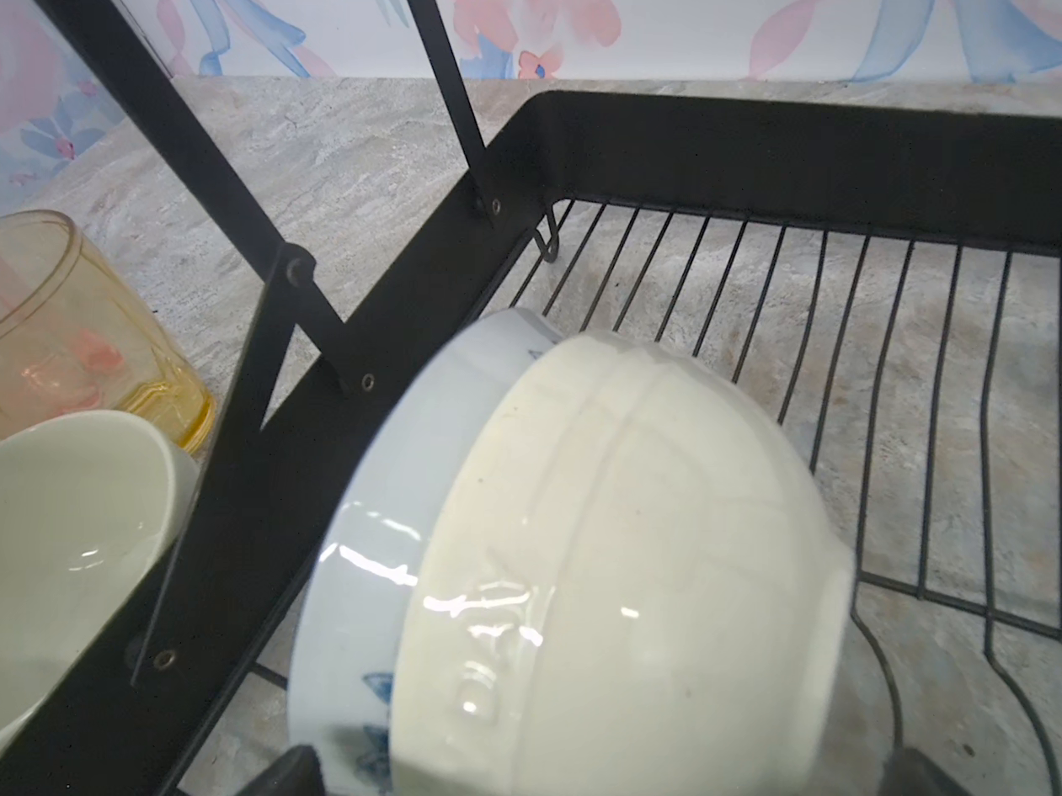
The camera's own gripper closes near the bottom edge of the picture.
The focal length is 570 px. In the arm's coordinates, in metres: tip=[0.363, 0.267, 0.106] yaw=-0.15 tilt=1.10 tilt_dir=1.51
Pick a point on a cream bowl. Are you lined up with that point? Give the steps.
Cream bowl: pixel (624, 580)
Where the gripper would land if it went straight down: (595, 780)
Error right in the image ≈ 0.008 m
Error up in the image ≈ 0.021 m
Image right, in the arm's axes = (cos(yaw), sin(yaw)) = (cos(-0.15), sin(-0.15)) = (0.989, -0.149)
Image up, in the arm's axes = (-sin(yaw), cos(yaw)) = (0.149, 0.989)
Move = error right × image right + error up × image up = 0.008 × (0.989, -0.149) + 0.021 × (0.149, 0.989) = (0.011, 0.020) m
Goal = tip + move = (0.363, 0.267) + (0.011, 0.020) = (0.374, 0.287) m
Length of the move = √(0.011² + 0.020²) = 0.023 m
Lined up (within 0.02 m)? 0.023 ≥ 0.02, so no
